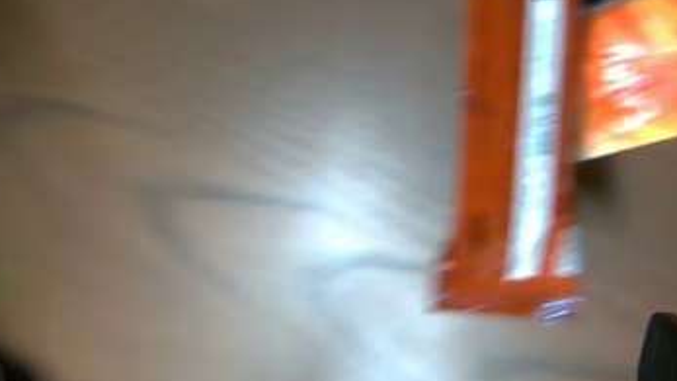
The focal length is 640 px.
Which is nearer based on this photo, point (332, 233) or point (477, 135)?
point (477, 135)

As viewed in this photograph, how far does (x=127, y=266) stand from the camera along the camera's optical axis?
14.07 inches

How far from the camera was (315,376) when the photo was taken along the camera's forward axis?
34.0 centimetres

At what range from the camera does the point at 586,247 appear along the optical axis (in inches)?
10.82

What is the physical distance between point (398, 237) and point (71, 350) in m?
0.230

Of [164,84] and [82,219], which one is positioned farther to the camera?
[82,219]

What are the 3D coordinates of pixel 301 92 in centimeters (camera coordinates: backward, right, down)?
(-29.2, -1.7, -4.5)

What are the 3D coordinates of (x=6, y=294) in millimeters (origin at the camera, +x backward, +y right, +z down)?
(-396, -211, 66)

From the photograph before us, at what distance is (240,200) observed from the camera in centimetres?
32.0

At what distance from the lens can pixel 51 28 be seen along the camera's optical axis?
0.323 meters

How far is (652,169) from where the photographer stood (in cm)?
25.6

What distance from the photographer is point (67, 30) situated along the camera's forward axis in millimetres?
320

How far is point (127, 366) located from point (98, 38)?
0.641ft

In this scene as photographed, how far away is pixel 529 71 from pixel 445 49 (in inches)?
2.27

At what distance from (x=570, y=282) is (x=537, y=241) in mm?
20

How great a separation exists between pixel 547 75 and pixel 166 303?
0.242 metres

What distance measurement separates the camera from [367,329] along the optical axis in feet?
1.052

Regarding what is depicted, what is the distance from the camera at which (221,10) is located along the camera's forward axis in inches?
11.44

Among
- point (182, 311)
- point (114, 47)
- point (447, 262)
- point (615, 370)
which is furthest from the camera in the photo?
point (182, 311)

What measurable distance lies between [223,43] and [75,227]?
14.9cm

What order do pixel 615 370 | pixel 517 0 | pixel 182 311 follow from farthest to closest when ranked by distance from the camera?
pixel 182 311 > pixel 615 370 > pixel 517 0

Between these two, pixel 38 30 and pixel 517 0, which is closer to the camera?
pixel 517 0

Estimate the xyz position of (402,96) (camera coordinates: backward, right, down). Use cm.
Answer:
(-27.8, 2.8, -4.1)
